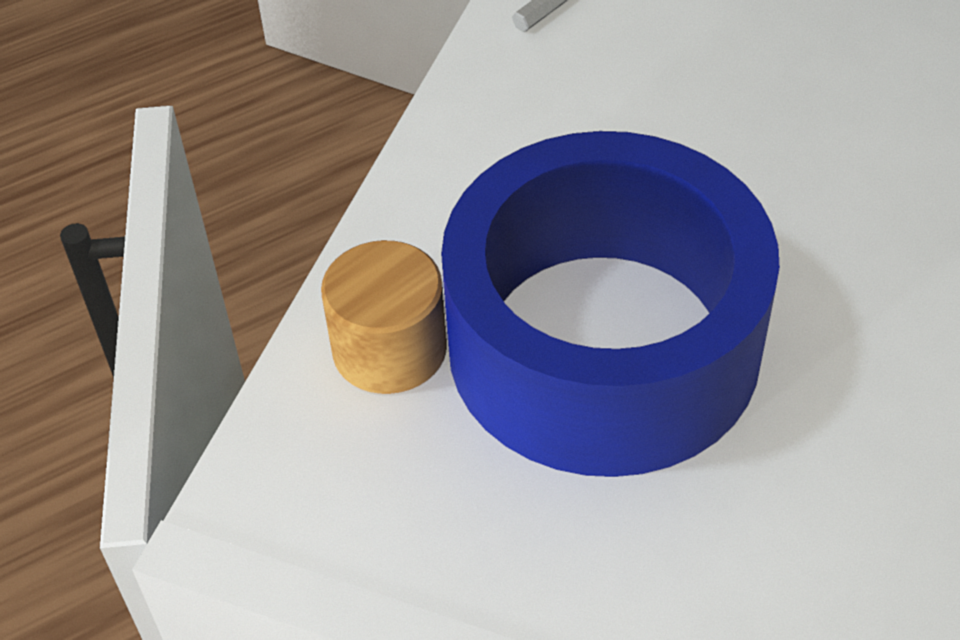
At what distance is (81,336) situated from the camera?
0.75 meters

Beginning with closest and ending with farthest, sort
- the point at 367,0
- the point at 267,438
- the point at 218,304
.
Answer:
the point at 267,438 → the point at 218,304 → the point at 367,0

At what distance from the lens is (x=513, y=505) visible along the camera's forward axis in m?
0.45

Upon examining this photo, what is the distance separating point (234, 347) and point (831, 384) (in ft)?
1.00

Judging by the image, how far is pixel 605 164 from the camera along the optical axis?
1.559 ft

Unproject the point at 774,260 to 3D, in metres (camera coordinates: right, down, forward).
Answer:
(0.089, -0.018, 0.445)

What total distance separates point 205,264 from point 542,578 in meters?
0.24

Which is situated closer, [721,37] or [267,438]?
[267,438]

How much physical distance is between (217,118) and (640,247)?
1.346 ft

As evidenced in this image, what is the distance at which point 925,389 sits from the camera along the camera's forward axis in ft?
1.55

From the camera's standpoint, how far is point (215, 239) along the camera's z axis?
789 millimetres

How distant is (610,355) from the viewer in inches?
16.74

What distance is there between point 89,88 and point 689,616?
0.57 meters

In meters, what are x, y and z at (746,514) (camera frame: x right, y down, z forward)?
(0.081, 0.059, 0.446)

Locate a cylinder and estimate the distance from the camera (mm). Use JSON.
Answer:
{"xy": [385, 316], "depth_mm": 454}

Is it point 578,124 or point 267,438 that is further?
point 578,124

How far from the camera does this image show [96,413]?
720 mm

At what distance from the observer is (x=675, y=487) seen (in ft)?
1.49
